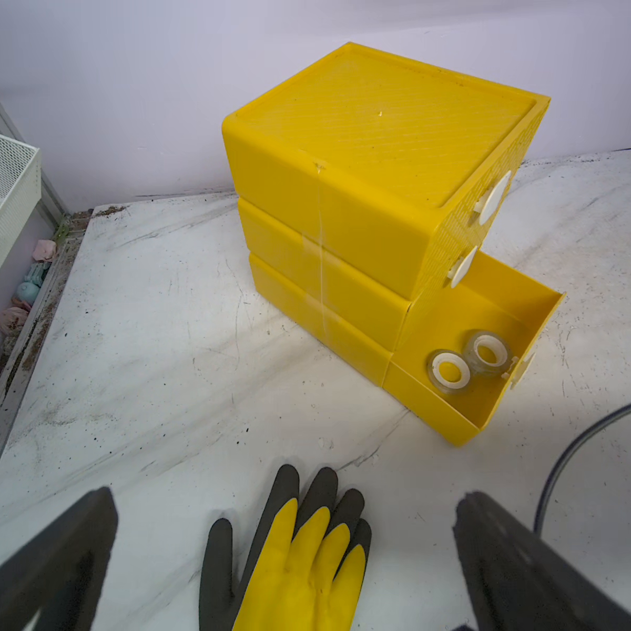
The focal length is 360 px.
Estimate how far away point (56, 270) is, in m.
0.567
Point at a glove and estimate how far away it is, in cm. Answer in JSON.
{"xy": [293, 594], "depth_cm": 28.0}
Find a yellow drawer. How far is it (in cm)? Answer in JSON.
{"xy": [377, 148], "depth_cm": 26.9}
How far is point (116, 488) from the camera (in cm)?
35.8
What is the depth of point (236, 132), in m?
0.296
